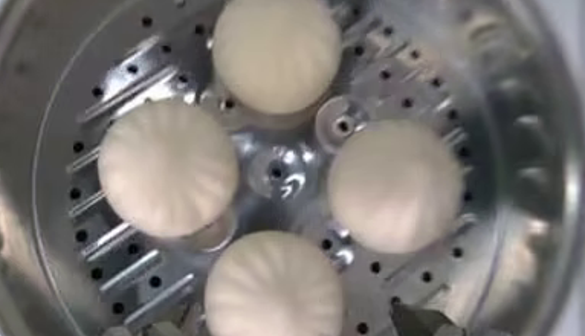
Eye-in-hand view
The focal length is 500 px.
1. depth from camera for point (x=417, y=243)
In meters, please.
0.270
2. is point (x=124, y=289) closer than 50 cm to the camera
Yep.
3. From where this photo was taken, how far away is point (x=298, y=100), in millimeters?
290
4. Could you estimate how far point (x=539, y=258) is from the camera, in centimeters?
23.9
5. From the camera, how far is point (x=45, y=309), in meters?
0.249
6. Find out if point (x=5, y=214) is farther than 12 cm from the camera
Yep.
